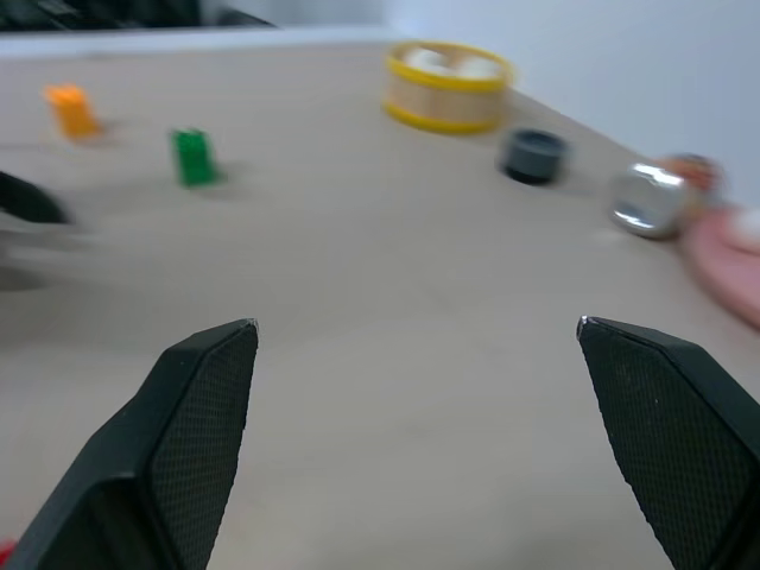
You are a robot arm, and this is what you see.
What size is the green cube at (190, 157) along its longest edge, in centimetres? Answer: Roughly 4.9 cm at its longest.
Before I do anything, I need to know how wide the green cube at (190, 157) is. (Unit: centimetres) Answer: 3.4 cm wide.
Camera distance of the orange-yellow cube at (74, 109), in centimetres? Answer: The camera is 45.0 cm from the orange-yellow cube at (74, 109).
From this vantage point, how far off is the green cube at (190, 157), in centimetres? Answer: Roughly 40.3 cm from the viewpoint.
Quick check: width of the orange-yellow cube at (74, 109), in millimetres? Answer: I'd estimate 31 mm.
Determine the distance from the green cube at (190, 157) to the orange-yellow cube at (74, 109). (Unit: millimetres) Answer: Looks like 153 mm.
